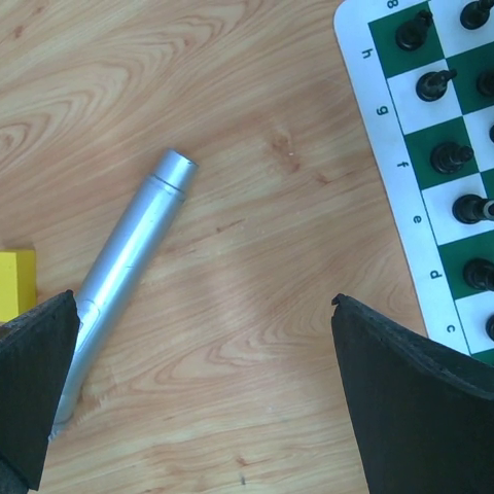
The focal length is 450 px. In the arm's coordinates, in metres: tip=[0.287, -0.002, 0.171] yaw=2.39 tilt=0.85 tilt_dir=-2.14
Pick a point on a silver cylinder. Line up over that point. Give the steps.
Silver cylinder: pixel (111, 282)
Where the gripper would land: (250, 264)
Error right in the image ≈ -0.088 m
Error up in the image ≈ -0.011 m
Image right, in the arm's axes = (cos(yaw), sin(yaw)) = (cos(2.39), sin(2.39)) = (-0.731, 0.683)
Image up, in the arm's axes = (-sin(yaw), cos(yaw)) = (-0.683, -0.731)
Move = error right * image right + error up * image up = -0.088 * (-0.731, 0.683) + (-0.011) * (-0.683, -0.731) = (0.072, -0.052) m
Target = tip + move = (0.287, -0.002) + (0.072, -0.052) = (0.359, -0.054) m
Distance to move = sqrt(0.072^2 + (-0.052)^2) = 0.089 m
Lined up already (within 0.02 m)? 0.089 >= 0.02, so no
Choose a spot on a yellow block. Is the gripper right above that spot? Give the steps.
Yellow block: pixel (10, 270)
Where the gripper would land: (250, 264)
Error right in the image ≈ -0.164 m
Error up in the image ≈ -0.006 m
Image right, in the arm's axes = (cos(yaw), sin(yaw)) = (cos(2.39), sin(2.39)) = (-0.731, 0.683)
Image up, in the arm's axes = (-sin(yaw), cos(yaw)) = (-0.683, -0.731)
Move = error right * image right + error up * image up = -0.164 * (-0.731, 0.683) + (-0.006) * (-0.683, -0.731) = (0.124, -0.108) m
Target = tip + move = (0.287, -0.002) + (0.124, -0.108) = (0.411, -0.110) m
Distance to move = sqrt(0.124^2 + (-0.108)^2) = 0.164 m
Lined up (within 0.02 m)? 0.164 >= 0.02, so no
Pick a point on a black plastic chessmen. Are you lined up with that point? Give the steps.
Black plastic chessmen: pixel (490, 278)
Where the gripper would land: (250, 264)
Error right in the image ≈ 0.142 m
Error up in the image ≈ -0.001 m
Image right, in the arm's axes = (cos(yaw), sin(yaw)) = (cos(2.39), sin(2.39)) = (-0.731, 0.683)
Image up, in the arm's axes = (-sin(yaw), cos(yaw)) = (-0.683, -0.731)
Move = error right * image right + error up * image up = 0.142 * (-0.731, 0.683) + (-0.001) * (-0.683, -0.731) = (-0.103, 0.098) m
Target = tip + move = (0.287, -0.002) + (-0.103, 0.098) = (0.184, 0.096) m
Distance to move = sqrt((-0.103)^2 + 0.098^2) = 0.142 m
Lined up (within 0.02 m)? 0.142 >= 0.02, so no
